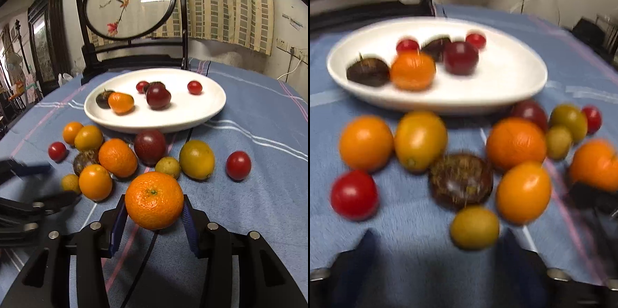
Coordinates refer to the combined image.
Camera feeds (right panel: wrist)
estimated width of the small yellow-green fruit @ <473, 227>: 2.9 cm
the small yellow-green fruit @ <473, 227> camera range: 11.2 cm
